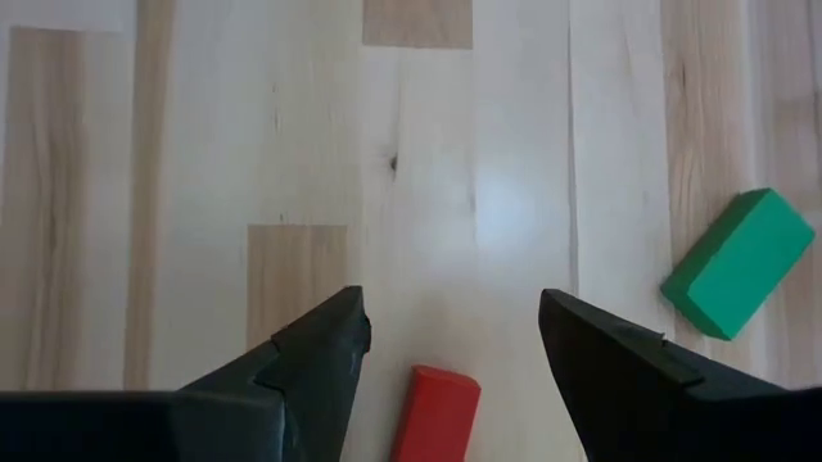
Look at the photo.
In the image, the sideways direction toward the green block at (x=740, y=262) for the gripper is right.
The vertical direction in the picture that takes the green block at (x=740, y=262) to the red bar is down.
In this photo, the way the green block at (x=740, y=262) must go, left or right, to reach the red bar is left.
